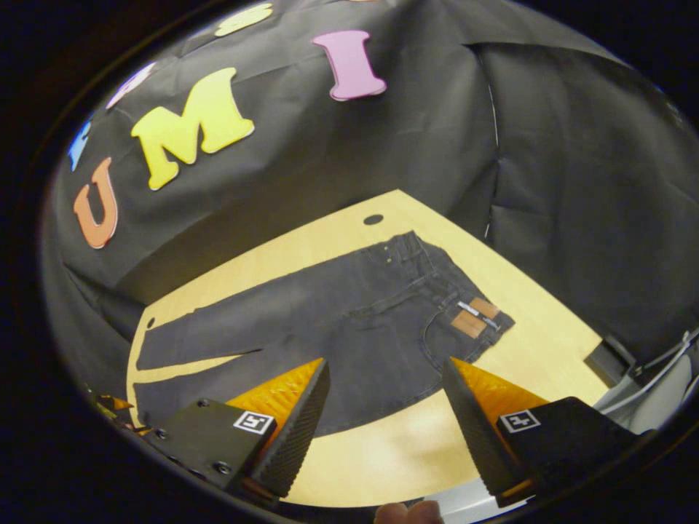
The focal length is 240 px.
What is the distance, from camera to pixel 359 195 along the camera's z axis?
639 millimetres

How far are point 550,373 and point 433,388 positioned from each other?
15.3 cm

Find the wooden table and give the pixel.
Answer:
(384, 452)

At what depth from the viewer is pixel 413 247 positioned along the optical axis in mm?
438

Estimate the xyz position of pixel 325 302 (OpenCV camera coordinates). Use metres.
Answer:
(-0.044, 0.081, 0.409)

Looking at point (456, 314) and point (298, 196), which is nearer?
point (456, 314)

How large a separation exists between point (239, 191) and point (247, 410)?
590 mm

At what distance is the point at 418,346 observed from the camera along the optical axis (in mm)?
283

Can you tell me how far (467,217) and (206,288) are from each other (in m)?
0.902

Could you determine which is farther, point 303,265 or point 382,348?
point 303,265

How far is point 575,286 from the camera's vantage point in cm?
61.5

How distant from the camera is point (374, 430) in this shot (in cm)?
21.2

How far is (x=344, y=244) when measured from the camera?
52.5 centimetres

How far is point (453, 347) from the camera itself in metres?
0.260

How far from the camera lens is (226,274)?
61.5 cm

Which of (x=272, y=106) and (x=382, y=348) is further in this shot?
(x=272, y=106)

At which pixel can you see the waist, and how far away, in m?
(457,291), 0.321 m

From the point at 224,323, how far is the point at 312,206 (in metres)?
0.404

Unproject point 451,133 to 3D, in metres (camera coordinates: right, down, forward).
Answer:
(0.282, -0.437, 0.546)
